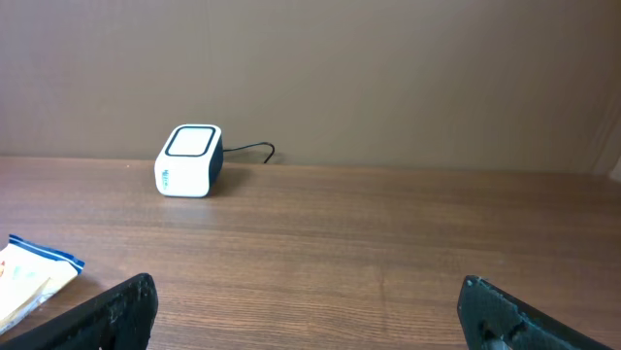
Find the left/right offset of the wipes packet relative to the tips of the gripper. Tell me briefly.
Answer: Maybe 27.0 cm to the left.
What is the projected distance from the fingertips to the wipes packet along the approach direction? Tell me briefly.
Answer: I'd say 17.2 cm.
